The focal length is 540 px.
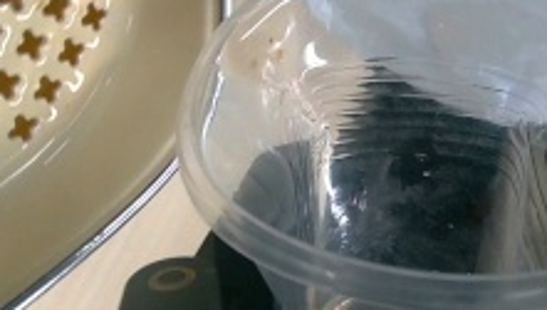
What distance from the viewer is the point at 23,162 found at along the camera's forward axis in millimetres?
165

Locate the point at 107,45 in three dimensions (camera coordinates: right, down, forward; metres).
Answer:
(-0.045, -0.030, 0.159)

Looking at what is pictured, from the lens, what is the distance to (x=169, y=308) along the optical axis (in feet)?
0.224

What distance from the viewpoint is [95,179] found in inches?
6.46

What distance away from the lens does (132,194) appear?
0.537 feet

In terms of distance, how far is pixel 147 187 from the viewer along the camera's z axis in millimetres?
166

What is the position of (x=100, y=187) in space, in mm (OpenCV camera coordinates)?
(-48, 9, 163)

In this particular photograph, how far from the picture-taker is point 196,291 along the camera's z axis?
0.234 ft

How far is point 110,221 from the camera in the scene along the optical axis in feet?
0.526

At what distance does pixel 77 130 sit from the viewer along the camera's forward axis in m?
0.169

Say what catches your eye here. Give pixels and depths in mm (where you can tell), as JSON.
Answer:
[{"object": "clear plastic cup", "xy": [444, 199]}, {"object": "beige perforated strainer bowl", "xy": [35, 177], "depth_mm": 164}]
